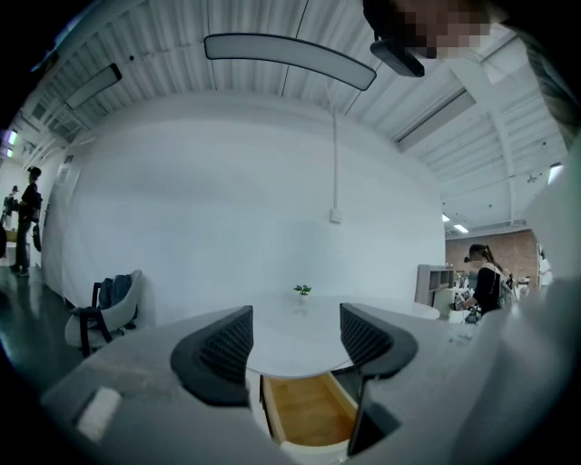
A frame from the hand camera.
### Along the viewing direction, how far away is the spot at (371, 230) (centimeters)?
103.6

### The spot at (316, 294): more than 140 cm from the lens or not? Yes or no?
No.

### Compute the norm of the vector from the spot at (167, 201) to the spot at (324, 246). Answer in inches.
44.1

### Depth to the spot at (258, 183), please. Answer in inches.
34.2

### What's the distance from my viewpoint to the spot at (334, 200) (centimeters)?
98.3

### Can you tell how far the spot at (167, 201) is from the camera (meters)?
0.714

